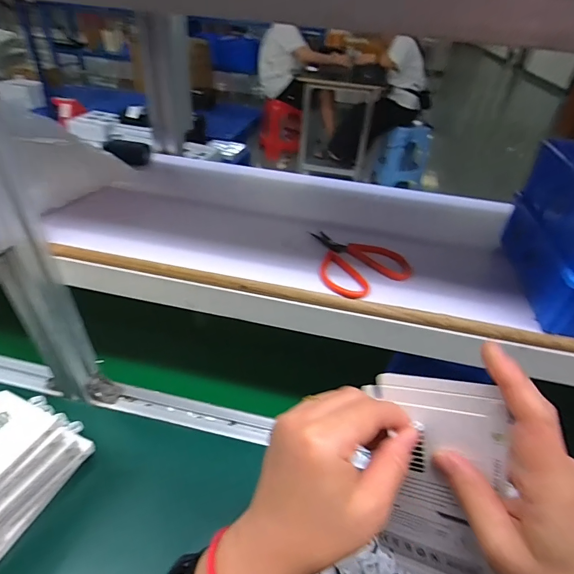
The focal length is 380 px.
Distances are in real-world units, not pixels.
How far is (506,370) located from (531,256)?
0.236m

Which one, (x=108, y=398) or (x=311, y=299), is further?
(x=108, y=398)

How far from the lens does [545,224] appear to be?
38.3cm

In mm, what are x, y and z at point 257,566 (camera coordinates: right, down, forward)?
(-16, 152, 202)

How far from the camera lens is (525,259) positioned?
39.9 centimetres

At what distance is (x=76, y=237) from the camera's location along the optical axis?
1.410 ft

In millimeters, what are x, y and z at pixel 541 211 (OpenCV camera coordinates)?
(267, -78, 403)

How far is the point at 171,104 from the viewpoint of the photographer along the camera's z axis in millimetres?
617

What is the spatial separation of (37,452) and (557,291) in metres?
0.506

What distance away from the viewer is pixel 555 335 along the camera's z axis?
1.141 ft

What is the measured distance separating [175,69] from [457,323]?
0.546 metres

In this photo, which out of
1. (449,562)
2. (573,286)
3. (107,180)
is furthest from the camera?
(107,180)

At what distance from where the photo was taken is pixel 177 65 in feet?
1.956

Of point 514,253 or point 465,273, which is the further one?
point 465,273

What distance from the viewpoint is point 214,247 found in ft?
1.532

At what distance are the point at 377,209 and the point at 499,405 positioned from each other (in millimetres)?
438

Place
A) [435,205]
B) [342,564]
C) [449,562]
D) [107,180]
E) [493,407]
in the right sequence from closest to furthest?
[493,407] → [449,562] → [342,564] → [107,180] → [435,205]

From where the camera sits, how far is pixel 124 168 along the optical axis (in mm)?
528

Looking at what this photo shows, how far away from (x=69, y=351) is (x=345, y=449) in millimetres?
408

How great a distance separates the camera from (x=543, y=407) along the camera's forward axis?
0.655ft

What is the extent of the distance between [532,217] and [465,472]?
30.1 centimetres

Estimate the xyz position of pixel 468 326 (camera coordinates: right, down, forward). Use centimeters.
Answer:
(17.3, 3.8, 36.1)
